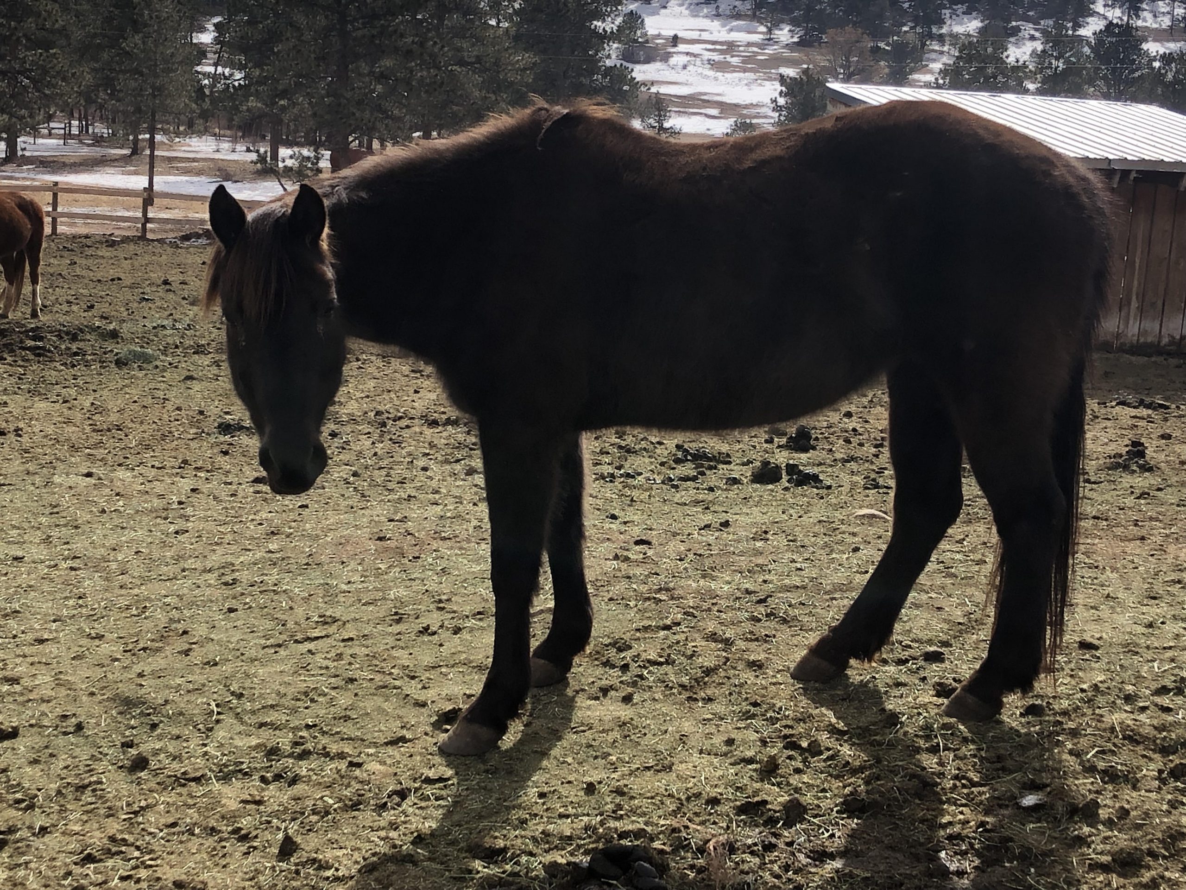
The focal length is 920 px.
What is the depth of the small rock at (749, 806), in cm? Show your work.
Edge pixels: (735, 807), (767, 807)
Real size ≈ 10.5 cm
Size in pixels = 767 - 735 = 32 px
Distance = focal length × real size / size in pixels = 920 × 10.5 / 32 = 301.9 cm
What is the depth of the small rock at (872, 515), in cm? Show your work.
Edge pixels: (853, 513), (891, 518)
Real size ≈ 24.1 cm
Size in pixels = √((891 - 853)² + (518 - 513)²) = 38 px
Distance = focal length × real size / size in pixels = 920 × 24.1 / 38 = 583.5 cm
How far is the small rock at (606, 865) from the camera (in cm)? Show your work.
Edge pixels: (590, 856), (619, 879)
Real size ≈ 10.7 cm
Size in pixels = √((619 - 590)² + (879 - 856)²) = 37 px
Distance = focal length × real size / size in pixels = 920 × 10.7 / 37 = 266.1 cm
